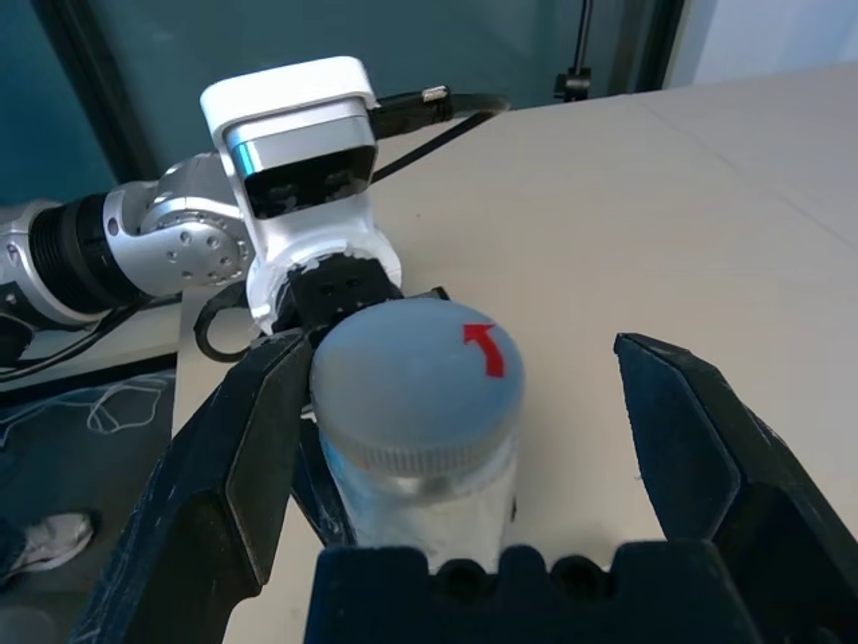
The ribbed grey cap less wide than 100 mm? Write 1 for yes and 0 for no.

1

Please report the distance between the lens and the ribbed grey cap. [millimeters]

118

